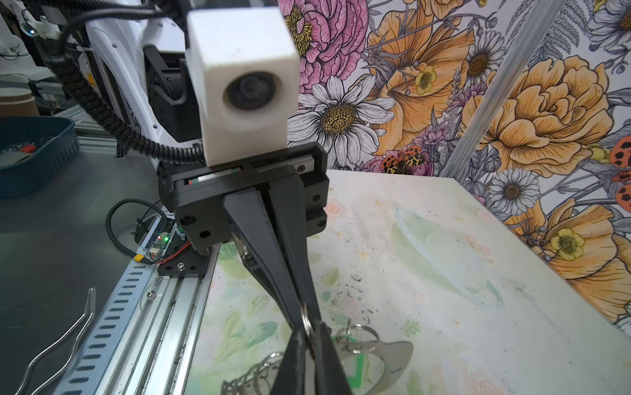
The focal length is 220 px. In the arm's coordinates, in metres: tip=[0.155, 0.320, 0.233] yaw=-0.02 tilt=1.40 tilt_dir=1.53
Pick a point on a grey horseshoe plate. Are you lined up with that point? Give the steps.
Grey horseshoe plate: at (397, 355)
Where the gripper would land if it went straight down: (311, 332)
Offset right in the image ≈ 0.151 m
Offset up in the image ≈ 0.088 m, ignoring height (the point only appears below the landing spot because of the viewpoint)
Image right, in the arm's axes = (cos(yaw), sin(yaw)) = (cos(-0.02), sin(-0.02)) = (1.000, -0.020)
Image up, in the arm's axes = (-sin(yaw), cos(yaw)) = (0.020, 1.000)
Move = offset right × image right + offset up × image up = 0.151 × (1.000, -0.020) + 0.088 × (0.020, 1.000) = (0.153, 0.085) m
Goal = tip + move = (0.155, 0.320) + (0.153, 0.085) = (0.308, 0.405) m
Distance to move = √(0.153² + 0.085²) = 0.175 m
Lined up (within 0.02 m)? 0.175 ≥ 0.02, so no
